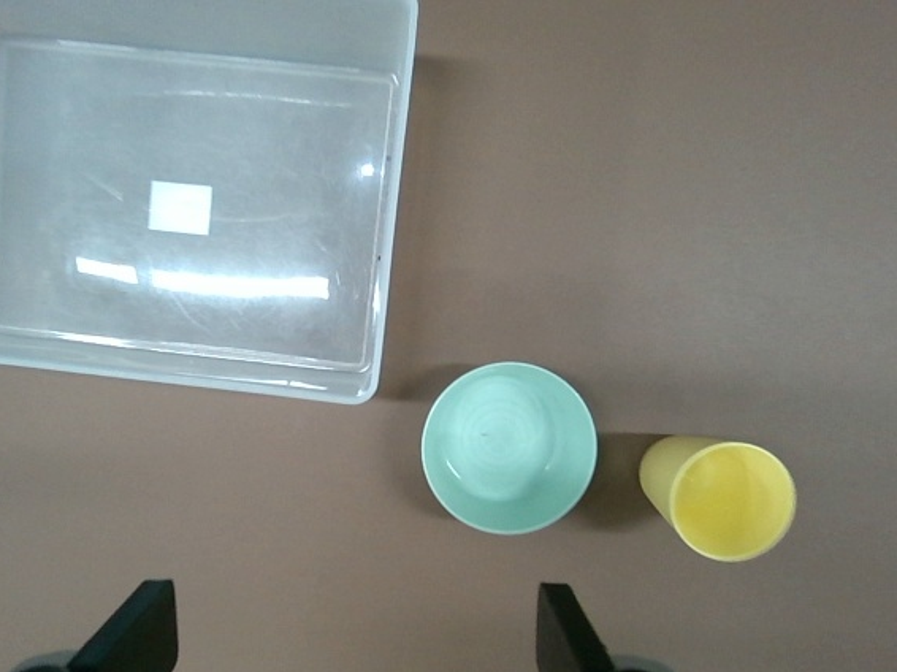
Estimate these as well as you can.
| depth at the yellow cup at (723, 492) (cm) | 43.6 |
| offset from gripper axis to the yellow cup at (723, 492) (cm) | 24.4 to the right, then 3.6 down |
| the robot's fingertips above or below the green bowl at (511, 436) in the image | below |
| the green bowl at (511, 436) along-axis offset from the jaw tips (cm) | 29.9 |
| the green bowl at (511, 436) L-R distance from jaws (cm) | 9.7 to the right |
